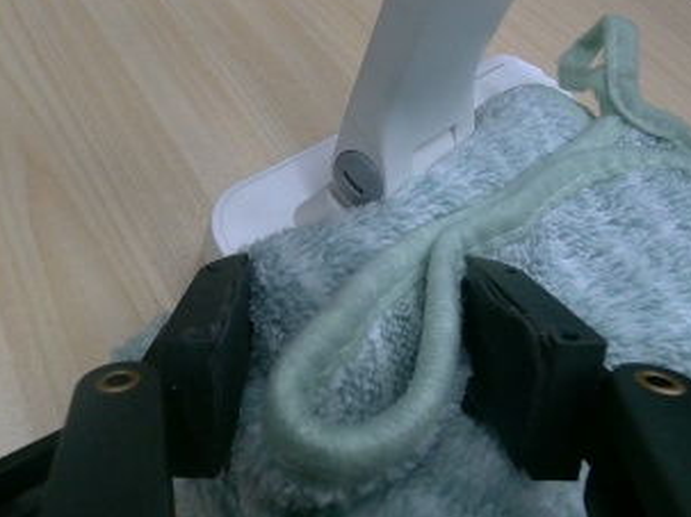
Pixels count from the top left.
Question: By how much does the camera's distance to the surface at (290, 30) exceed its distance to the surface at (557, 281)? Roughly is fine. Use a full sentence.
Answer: Seen from the camera, the surface at (290, 30) lies further off than the surface at (557, 281) by about 8 centimeters.

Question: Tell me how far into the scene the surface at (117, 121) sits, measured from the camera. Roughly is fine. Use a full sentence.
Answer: From the lens, the surface at (117, 121) is about 14 centimeters away.

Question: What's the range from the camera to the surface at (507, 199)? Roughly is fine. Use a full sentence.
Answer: Looking through the camera, the surface at (507, 199) is about 12 centimeters away.

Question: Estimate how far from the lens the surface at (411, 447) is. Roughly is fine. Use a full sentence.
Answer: Relative to the camera, the surface at (411, 447) sits at a depth of 8 centimeters.

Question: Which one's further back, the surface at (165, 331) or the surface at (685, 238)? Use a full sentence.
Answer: Measured from the camera, the farther of the surface at (165, 331) and the surface at (685, 238) is the surface at (685, 238).

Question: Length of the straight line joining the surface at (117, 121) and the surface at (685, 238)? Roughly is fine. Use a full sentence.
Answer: The surface at (685, 238) lies at a distance from the surface at (117, 121) of about 17 centimeters.

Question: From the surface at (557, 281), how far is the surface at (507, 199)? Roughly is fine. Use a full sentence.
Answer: The Euclidean distance from the surface at (557, 281) to the surface at (507, 199) measures 2 centimeters.

